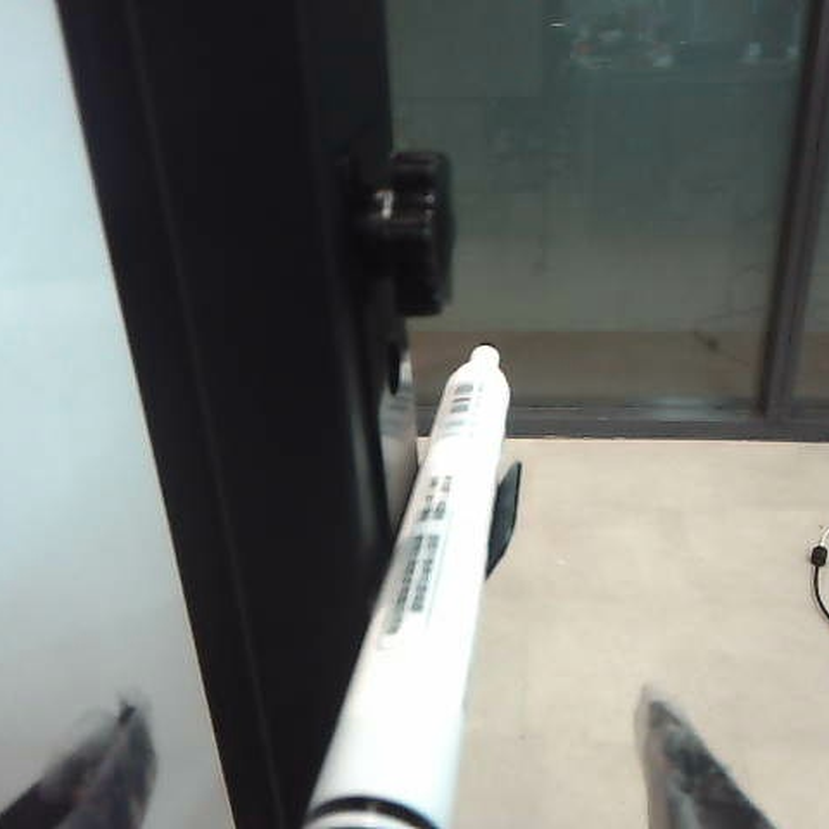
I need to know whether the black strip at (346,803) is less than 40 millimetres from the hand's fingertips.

Yes.

